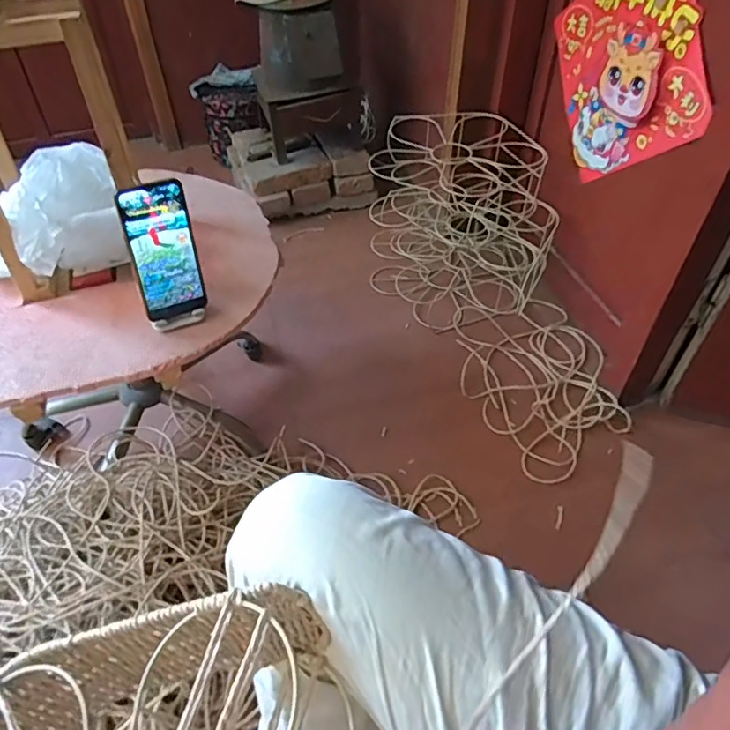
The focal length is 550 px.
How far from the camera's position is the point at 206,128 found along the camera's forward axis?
1.697 meters

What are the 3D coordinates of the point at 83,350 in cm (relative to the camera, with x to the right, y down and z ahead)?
(-34.2, -1.8, 64.0)

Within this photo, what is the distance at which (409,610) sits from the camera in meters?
0.386

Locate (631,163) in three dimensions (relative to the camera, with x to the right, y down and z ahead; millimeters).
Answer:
(465, -356, 975)

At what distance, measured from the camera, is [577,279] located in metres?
1.207

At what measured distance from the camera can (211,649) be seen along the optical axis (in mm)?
365

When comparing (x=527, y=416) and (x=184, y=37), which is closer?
(x=527, y=416)

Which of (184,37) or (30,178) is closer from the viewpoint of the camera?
(30,178)

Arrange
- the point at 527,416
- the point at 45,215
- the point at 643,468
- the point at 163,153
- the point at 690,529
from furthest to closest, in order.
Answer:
1. the point at 163,153
2. the point at 527,416
3. the point at 690,529
4. the point at 45,215
5. the point at 643,468

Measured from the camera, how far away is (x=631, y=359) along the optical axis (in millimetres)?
1054

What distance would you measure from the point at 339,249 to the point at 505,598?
1.219 meters

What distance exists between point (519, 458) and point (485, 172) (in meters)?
0.601

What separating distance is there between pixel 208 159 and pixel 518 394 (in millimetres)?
1283

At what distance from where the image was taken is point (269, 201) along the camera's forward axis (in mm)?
1447

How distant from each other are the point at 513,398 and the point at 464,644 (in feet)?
2.464

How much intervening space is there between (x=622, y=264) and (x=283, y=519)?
3.022ft

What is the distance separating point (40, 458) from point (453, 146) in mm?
1035

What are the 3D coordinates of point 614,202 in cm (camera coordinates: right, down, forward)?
(47.3, -31.5, 106.6)

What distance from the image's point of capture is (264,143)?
1532 millimetres

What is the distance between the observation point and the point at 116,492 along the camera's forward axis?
2.822 feet

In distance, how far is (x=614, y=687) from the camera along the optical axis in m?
0.393

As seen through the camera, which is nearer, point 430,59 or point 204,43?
point 430,59

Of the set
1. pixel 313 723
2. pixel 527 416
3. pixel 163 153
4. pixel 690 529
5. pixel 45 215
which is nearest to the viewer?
pixel 313 723
